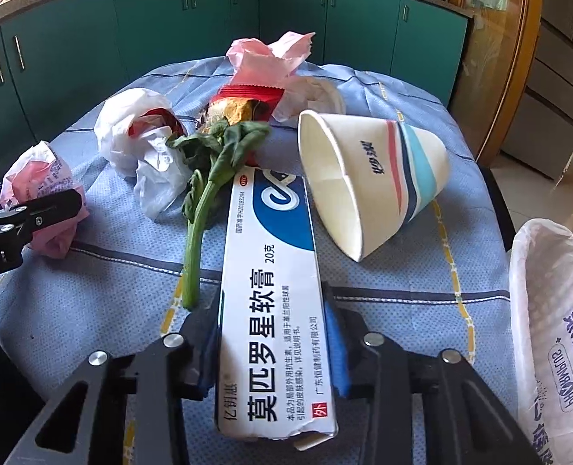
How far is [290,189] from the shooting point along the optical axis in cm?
14.7

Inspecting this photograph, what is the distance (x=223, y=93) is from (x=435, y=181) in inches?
6.52

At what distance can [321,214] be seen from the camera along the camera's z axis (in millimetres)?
160

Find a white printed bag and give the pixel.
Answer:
(564, 332)

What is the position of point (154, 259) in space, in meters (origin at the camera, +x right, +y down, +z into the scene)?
(-0.076, 0.016, 0.140)

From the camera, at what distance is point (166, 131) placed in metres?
0.157

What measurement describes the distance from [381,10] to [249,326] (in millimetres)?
1690

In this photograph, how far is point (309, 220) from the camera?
5.27 inches

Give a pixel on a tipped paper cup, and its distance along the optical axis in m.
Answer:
(374, 180), 0.124 m

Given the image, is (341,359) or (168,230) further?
(168,230)

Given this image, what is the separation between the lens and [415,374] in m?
0.068

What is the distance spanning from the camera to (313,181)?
163 mm

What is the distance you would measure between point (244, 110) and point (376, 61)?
1.576 meters

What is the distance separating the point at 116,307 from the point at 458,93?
5.906ft

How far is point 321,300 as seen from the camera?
0.341 feet

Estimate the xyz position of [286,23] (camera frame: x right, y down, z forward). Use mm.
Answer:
(14, -1269, 1258)

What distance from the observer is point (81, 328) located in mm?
107

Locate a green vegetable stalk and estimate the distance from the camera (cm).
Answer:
(210,189), 13.4 cm

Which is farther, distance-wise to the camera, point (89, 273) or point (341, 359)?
point (89, 273)

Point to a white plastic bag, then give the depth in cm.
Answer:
(145,146), 15.5 cm

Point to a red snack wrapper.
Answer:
(249, 103)

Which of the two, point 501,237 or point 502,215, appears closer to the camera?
point 501,237
